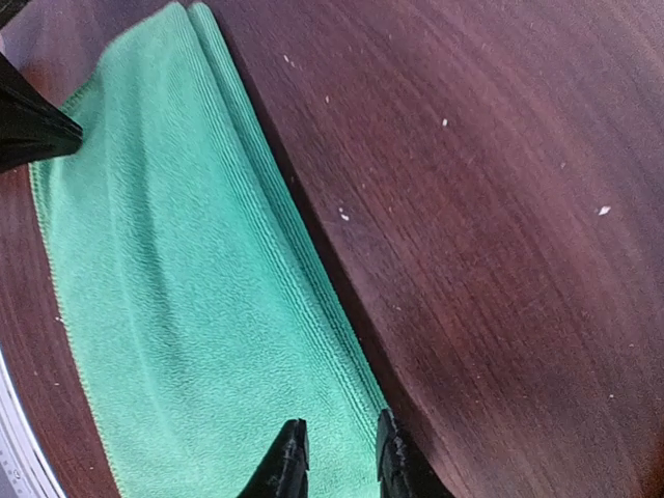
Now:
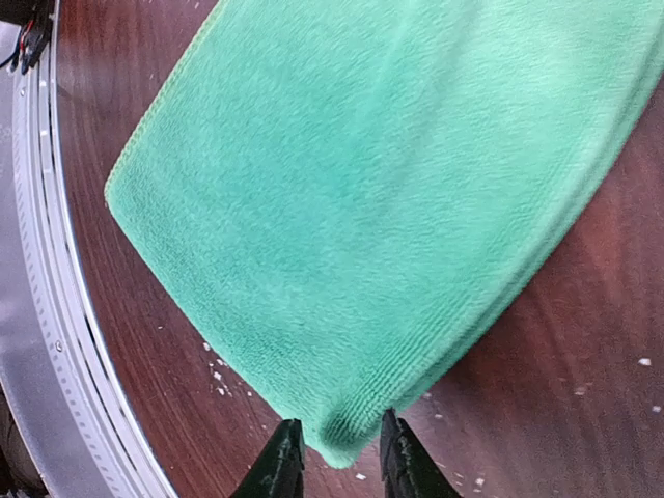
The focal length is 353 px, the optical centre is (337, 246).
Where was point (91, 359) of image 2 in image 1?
[45, 484]
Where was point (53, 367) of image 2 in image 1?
[13, 488]
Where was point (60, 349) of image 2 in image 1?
[17, 474]
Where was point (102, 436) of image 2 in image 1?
out of view
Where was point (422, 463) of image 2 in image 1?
on the gripper
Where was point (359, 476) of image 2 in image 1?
out of view
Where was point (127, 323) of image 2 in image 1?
[67, 461]
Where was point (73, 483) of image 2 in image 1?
out of view
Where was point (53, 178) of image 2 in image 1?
out of view
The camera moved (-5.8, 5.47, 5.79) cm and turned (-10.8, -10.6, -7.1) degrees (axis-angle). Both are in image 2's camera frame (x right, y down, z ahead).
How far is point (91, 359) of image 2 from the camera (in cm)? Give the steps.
Same point in image 1: (45, 484)
Lens distortion: too large to triangulate
Estimated depth ≈ 21.0 cm
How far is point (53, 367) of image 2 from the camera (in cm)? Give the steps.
Same point in image 1: (13, 488)
Lens distortion: too large to triangulate
Estimated depth ≈ 24.7 cm
